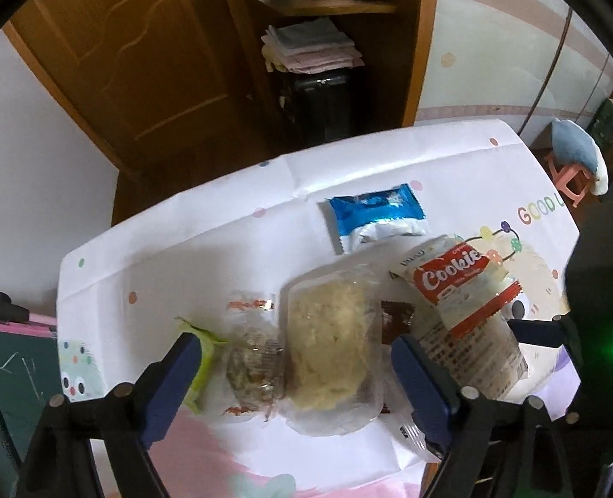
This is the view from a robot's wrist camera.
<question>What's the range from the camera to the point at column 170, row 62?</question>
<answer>I'd estimate 800 millimeters.</answer>
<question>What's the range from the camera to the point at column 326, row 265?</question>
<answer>I'd estimate 206 millimeters.</answer>
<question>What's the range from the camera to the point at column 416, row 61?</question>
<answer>I'd estimate 504 millimeters.</answer>
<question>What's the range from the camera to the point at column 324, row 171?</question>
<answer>I'd estimate 243 millimeters.</answer>
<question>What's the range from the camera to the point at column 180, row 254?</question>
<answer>I'd estimate 223 millimeters.</answer>
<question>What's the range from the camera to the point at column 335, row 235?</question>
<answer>I'd estimate 216 millimeters.</answer>
